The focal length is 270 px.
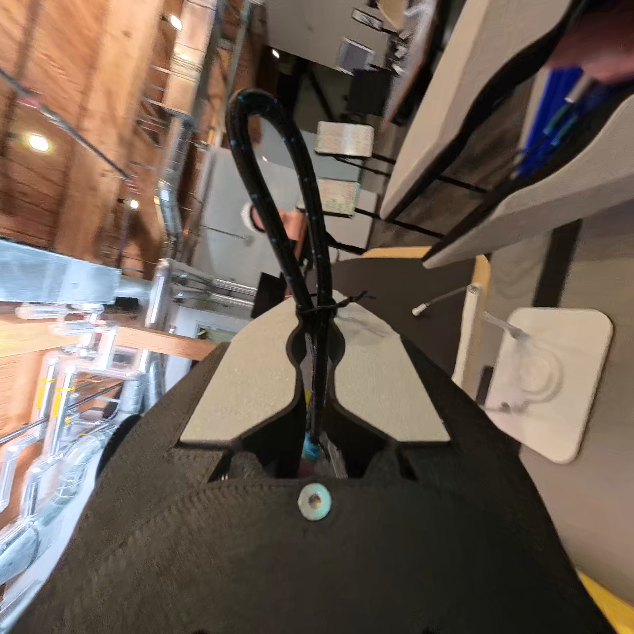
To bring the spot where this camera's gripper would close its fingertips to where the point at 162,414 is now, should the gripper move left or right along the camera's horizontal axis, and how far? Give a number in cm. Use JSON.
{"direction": "left", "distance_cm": 4.0}

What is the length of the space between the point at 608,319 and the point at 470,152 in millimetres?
2475

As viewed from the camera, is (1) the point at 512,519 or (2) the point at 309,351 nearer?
(1) the point at 512,519

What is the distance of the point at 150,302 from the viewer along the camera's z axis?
2.785 meters

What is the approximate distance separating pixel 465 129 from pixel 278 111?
0.176ft

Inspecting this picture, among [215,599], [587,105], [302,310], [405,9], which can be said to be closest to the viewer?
[215,599]

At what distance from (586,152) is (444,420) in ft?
0.222

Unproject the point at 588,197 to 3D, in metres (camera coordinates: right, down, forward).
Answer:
(0.062, -0.028, 0.061)

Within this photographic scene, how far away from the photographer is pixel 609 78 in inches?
3.82

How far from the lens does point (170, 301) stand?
303.5cm

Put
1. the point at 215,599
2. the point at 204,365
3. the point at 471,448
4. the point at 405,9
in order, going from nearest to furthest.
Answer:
the point at 215,599, the point at 471,448, the point at 204,365, the point at 405,9

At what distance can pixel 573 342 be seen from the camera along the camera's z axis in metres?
0.398

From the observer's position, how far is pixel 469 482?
5.5cm

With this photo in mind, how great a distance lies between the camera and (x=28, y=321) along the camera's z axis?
1885 mm

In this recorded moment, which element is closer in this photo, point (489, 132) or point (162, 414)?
point (162, 414)

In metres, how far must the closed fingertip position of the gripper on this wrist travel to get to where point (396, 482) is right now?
0.101

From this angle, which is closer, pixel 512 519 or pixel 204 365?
pixel 512 519

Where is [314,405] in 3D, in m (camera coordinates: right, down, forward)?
(-0.001, 0.044, 0.133)

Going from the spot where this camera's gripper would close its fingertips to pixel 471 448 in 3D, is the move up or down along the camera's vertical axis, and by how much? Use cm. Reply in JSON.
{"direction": "down", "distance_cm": 4.1}

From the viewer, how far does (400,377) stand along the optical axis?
0.079 meters

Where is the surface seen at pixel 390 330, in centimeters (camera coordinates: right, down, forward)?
(2.7, 0.5, 9.9)

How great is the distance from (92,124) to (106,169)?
42.4cm

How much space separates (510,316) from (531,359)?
0.353 feet

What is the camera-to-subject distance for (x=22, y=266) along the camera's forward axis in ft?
4.753

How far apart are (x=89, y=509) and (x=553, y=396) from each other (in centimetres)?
54.6

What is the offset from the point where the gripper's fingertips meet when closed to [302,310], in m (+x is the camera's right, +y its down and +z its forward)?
(-0.006, 0.008, -0.035)

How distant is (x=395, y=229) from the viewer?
363.2cm
